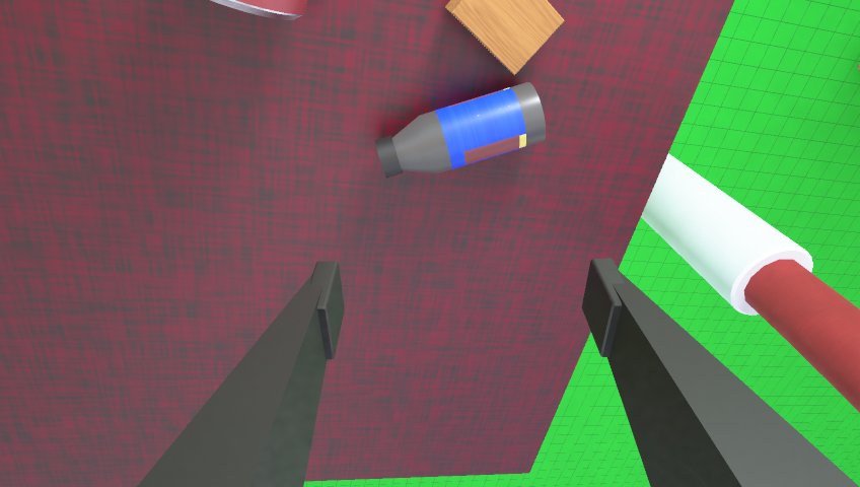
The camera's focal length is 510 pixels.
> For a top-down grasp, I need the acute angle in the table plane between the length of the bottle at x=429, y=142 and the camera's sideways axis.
Roughly 15°.
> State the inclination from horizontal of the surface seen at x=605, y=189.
Roughly 0°.
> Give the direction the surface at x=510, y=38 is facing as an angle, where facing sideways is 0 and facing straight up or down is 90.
Roughly 90°.
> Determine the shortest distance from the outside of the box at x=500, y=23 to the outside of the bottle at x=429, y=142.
Roughly 0.010 m.
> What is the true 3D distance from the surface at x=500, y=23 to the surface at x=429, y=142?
Roughly 0.094 m.
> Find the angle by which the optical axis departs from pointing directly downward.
Roughly 33°.
